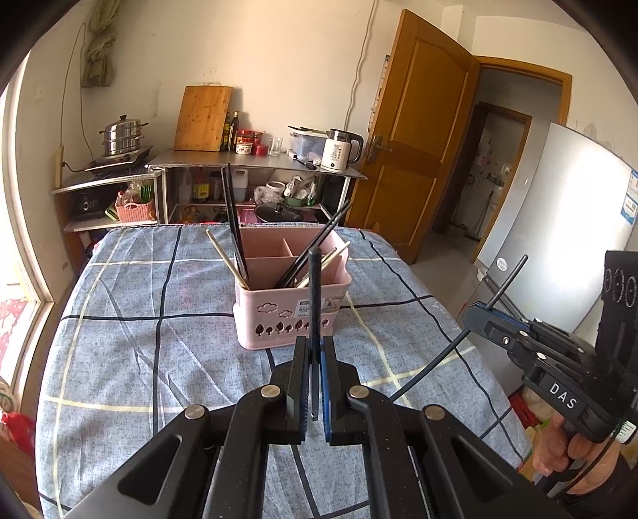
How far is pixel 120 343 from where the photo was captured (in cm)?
26.4

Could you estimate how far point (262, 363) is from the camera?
1.028 ft

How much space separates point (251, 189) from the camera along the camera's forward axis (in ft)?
5.006

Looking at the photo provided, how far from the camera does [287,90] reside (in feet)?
4.030

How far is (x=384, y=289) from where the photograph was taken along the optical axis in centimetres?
50.4

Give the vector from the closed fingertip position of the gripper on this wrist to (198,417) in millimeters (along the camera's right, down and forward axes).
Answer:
(-37, 9, -68)

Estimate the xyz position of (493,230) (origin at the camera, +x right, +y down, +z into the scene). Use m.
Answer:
(2.044, -0.557, 2.243)

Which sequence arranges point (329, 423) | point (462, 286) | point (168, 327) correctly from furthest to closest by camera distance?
point (462, 286) → point (168, 327) → point (329, 423)

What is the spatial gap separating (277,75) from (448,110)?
1174mm

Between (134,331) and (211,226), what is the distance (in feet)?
1.124

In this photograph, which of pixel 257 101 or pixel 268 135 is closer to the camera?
pixel 257 101

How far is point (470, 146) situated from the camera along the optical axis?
233.2 cm

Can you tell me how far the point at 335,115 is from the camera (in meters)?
1.429

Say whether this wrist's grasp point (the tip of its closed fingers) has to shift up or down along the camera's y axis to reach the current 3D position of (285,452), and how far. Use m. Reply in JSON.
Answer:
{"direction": "down", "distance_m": 0.161}

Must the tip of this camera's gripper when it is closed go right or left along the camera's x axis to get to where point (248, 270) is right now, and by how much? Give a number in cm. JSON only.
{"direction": "left", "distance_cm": 8.5}

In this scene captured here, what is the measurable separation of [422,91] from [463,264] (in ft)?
6.585

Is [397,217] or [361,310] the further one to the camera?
[397,217]

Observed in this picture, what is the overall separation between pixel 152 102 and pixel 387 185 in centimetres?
166.8

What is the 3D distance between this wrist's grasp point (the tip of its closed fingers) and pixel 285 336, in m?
0.226

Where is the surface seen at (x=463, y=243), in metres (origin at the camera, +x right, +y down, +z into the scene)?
(2.120, -0.514, 3.062)

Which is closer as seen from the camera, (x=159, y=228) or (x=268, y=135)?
(x=159, y=228)

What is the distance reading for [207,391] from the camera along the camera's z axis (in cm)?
26.1

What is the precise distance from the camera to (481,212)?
3206mm

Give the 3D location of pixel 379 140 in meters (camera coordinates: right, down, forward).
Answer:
(0.385, -0.846, 1.288)

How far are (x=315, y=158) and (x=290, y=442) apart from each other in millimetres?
1521

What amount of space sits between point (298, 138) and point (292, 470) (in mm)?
1528

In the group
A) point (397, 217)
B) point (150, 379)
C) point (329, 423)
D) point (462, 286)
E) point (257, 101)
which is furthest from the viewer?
point (462, 286)
